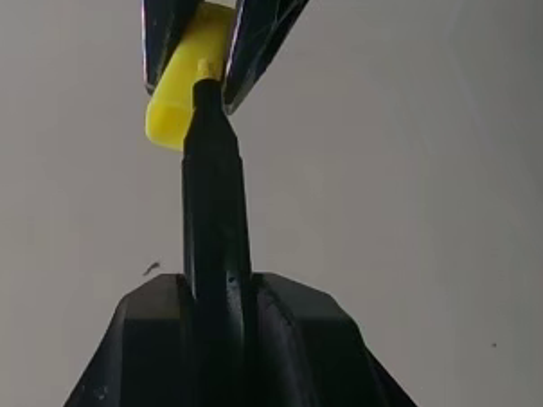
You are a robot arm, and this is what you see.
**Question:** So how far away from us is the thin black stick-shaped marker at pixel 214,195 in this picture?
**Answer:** 103 millimetres

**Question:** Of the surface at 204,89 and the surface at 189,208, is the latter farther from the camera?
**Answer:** No

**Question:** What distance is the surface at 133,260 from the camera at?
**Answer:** 223 millimetres

